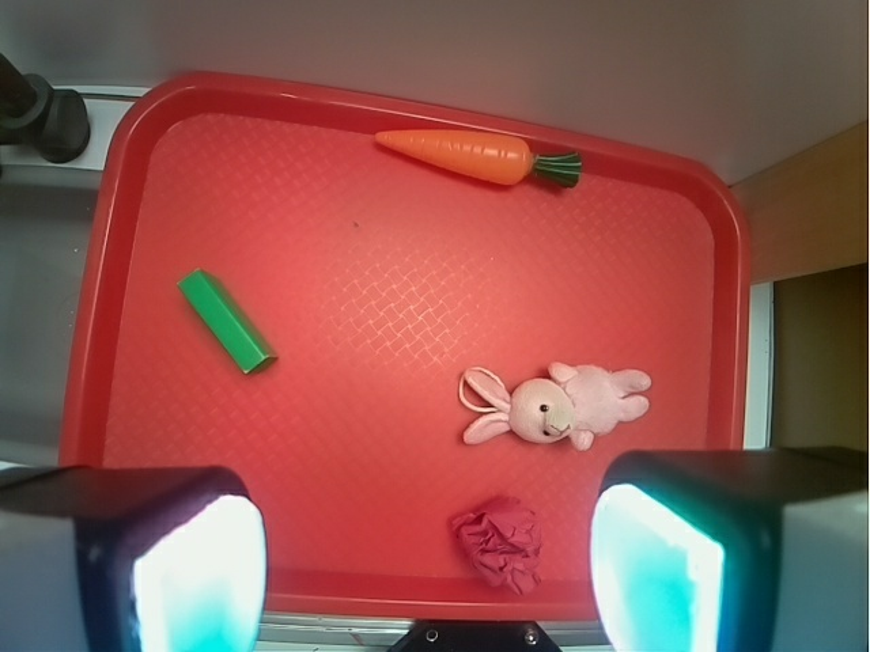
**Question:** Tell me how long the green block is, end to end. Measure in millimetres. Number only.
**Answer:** 64

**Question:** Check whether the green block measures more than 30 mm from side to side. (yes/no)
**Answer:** no

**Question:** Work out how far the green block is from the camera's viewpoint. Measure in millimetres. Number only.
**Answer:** 240

